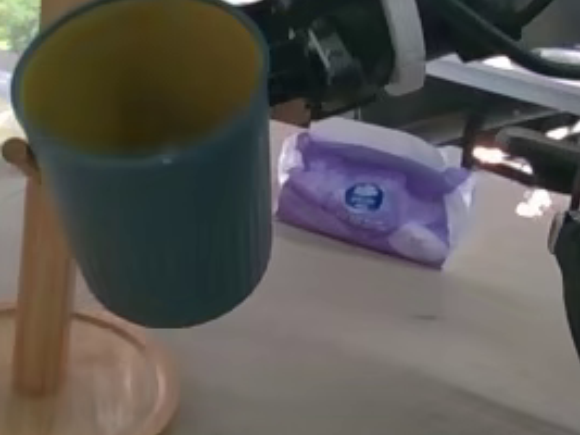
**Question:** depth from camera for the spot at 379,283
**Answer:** Around 0.55m

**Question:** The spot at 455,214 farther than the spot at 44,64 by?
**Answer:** Around 0.34m

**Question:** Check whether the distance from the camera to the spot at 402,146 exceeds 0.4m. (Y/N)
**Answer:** Y

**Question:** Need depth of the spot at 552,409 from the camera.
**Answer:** Around 0.44m

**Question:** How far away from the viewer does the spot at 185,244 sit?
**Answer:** Around 0.27m

